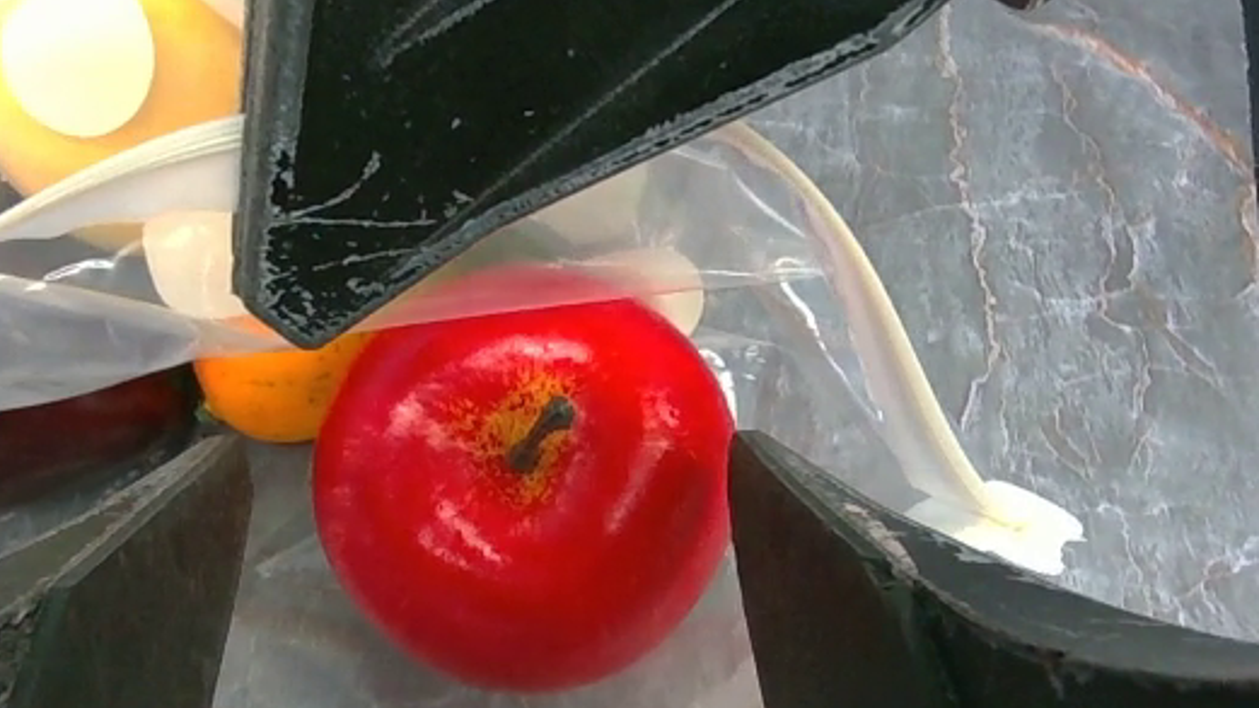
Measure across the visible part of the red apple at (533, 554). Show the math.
Physical span ≈ 6.5 cm
Edge pixels: (504, 314), (550, 689)
Span in pixels = sqrt((550 - 504)^2 + (689 - 314)^2) = 378 px
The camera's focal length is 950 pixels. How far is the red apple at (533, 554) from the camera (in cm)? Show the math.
Distance from the camera = focal length * physical span / span in pixels = 950 * 6.5 / 378 = 16.3 cm
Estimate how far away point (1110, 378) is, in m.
0.231
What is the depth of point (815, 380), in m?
0.236
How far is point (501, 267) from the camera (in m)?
0.165
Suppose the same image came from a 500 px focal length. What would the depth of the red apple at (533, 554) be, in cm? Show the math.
Distance from the camera = focal length * physical span / span in pixels = 500 * 6.5 / 378 = 8.6 cm
